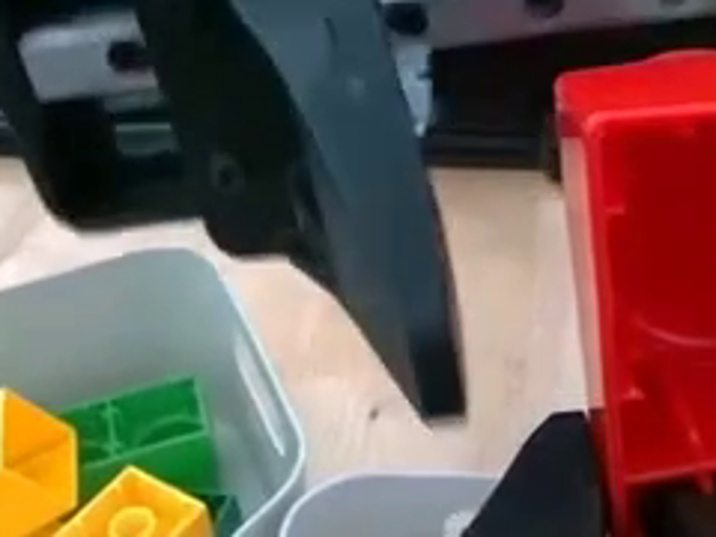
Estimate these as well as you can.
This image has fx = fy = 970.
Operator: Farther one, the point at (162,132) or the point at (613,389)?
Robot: The point at (162,132)
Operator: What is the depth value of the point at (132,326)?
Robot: 37.4 cm
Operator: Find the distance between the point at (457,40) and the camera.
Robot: 14.8 cm
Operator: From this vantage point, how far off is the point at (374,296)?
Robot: 8.9 cm
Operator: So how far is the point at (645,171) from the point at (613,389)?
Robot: 1.8 cm
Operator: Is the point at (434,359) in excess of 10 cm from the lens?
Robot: No
